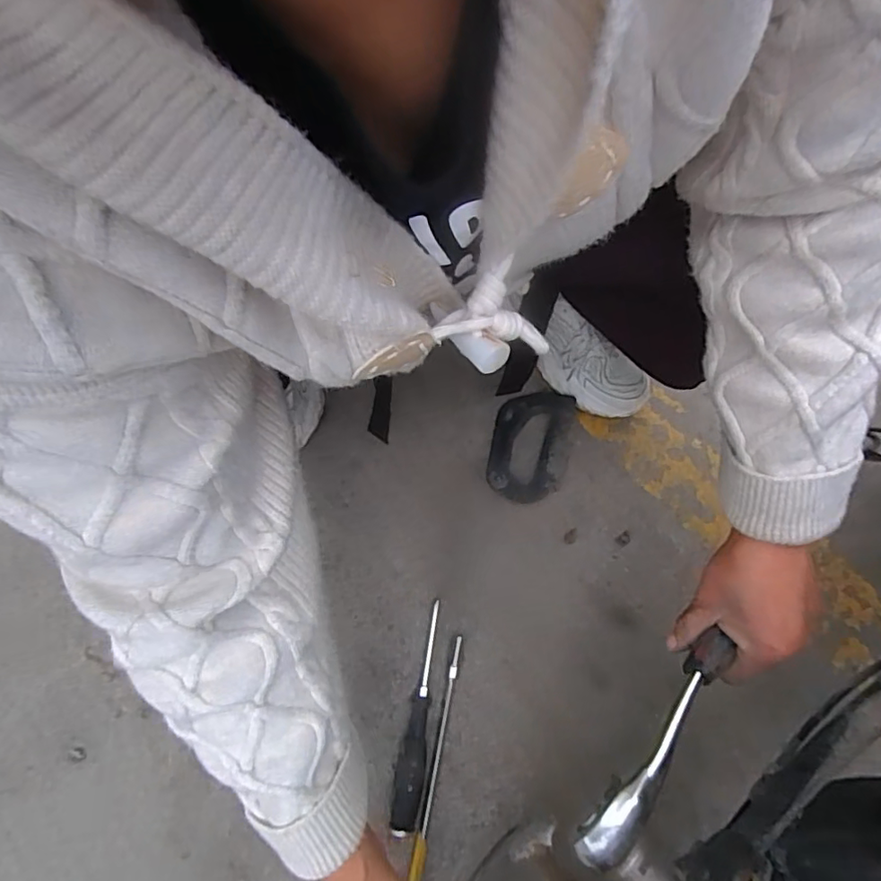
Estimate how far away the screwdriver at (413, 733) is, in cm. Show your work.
Edges: (434, 599), (400, 838)
True size across the line of sight ≈ 24.8 cm
Apparent size = sqrt((434 - 400)^2 + (838 - 599)^2) = 241 px
Focal length ≈ 560 px
Depth = focal length * true size / apparent size = 560 * 24.8 / 241 = 57.6 cm
